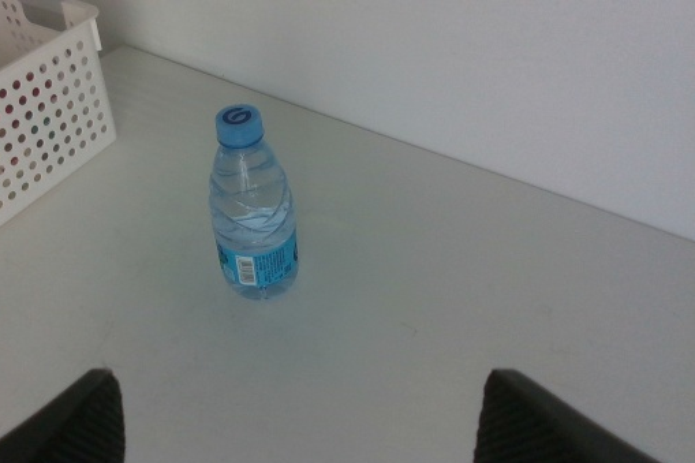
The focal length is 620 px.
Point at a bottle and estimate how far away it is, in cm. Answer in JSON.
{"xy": [249, 198], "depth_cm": 44.2}
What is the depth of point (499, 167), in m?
0.591
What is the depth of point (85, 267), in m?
0.562
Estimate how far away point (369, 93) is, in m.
0.625
